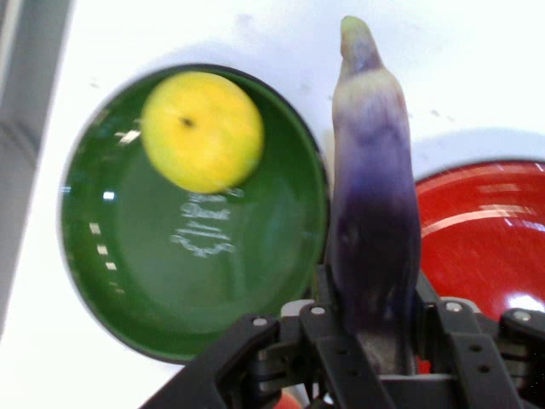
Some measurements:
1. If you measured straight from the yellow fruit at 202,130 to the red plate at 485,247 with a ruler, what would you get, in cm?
20.3 cm.
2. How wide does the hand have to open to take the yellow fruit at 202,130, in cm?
8.8 cm.
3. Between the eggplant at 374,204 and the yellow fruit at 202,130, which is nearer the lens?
The eggplant.
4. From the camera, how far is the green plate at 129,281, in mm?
422 mm.
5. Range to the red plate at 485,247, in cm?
34.4 cm.
